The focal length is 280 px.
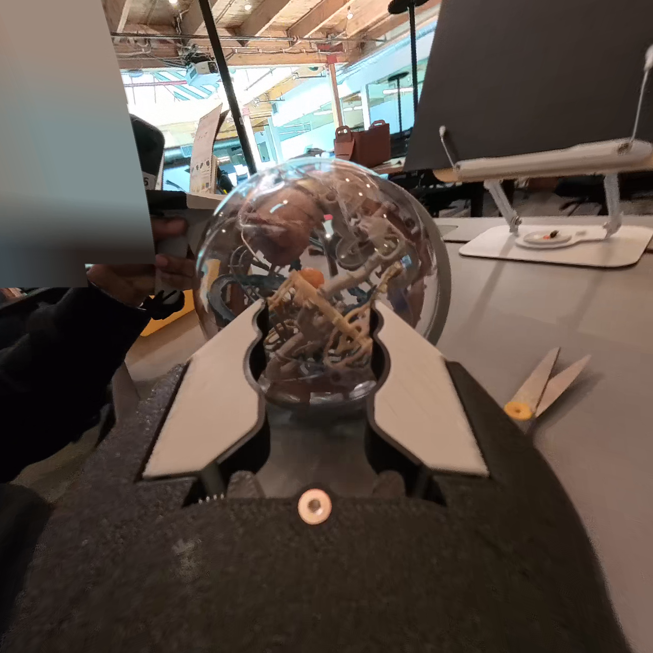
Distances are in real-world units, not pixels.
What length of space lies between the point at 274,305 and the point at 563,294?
1.171 ft

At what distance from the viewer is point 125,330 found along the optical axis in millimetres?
355

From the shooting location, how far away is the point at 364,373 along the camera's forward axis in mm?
172

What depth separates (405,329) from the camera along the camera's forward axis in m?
0.109

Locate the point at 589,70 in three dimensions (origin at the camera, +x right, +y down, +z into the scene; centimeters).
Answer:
(29.3, -28.4, 32.0)

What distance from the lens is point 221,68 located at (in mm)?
1454

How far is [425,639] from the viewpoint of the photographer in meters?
0.038

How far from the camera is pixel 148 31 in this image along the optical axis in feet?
15.174

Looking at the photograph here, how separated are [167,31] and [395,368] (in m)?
7.481

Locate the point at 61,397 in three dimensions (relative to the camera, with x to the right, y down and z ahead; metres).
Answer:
(-0.333, 0.090, 0.349)

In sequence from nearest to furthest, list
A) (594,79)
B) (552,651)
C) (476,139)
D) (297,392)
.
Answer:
(552,651) → (297,392) → (594,79) → (476,139)

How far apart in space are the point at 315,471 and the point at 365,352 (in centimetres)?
10.9

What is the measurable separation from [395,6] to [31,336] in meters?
3.655

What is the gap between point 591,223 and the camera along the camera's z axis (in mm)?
499

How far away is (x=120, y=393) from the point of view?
0.379 metres

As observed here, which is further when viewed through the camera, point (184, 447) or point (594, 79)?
point (594, 79)

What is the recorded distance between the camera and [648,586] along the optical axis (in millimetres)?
129

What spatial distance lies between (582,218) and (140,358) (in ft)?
2.656

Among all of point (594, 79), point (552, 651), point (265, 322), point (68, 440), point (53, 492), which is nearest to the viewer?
point (552, 651)

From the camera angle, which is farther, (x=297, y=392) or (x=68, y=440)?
(x=68, y=440)

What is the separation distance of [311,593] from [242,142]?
196.4cm

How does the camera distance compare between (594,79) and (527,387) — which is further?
(594,79)

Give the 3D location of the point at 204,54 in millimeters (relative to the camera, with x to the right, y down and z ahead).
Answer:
(-2122, -4712, 4922)
